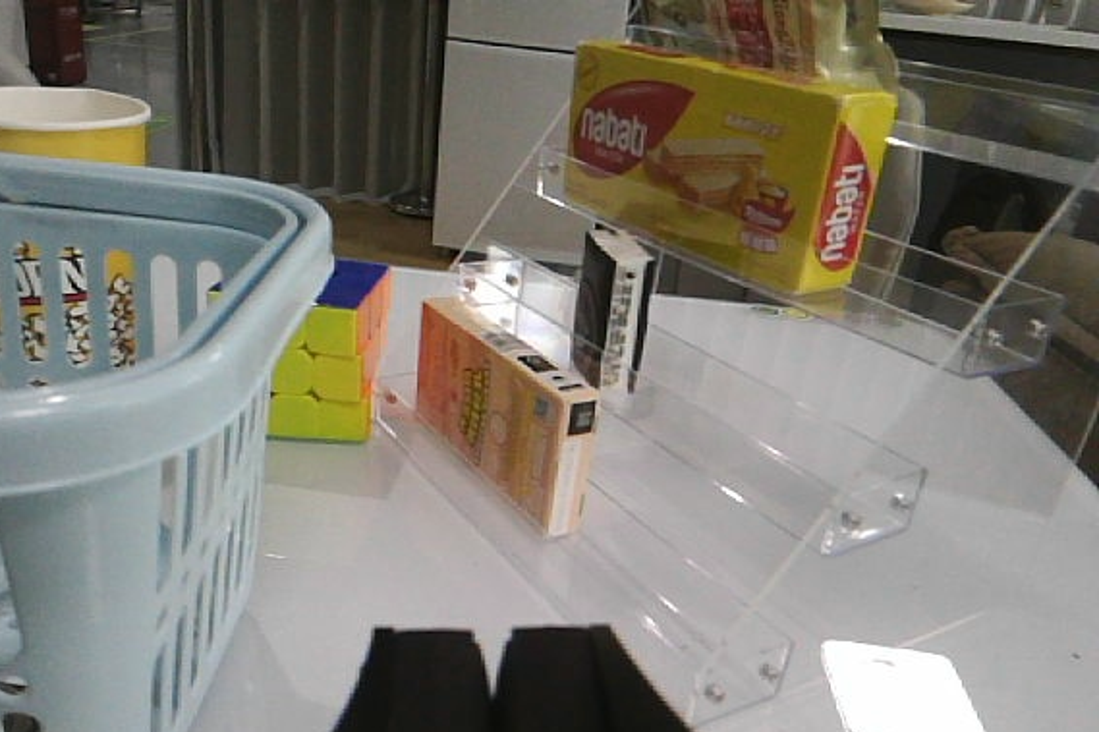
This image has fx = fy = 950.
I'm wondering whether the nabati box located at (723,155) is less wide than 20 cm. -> yes
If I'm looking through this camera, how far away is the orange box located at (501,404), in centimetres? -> 51.9 cm
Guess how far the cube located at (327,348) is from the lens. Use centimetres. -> 55.5 cm
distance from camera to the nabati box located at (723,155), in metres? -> 0.469 m
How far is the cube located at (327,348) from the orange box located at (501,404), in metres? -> 0.112 m
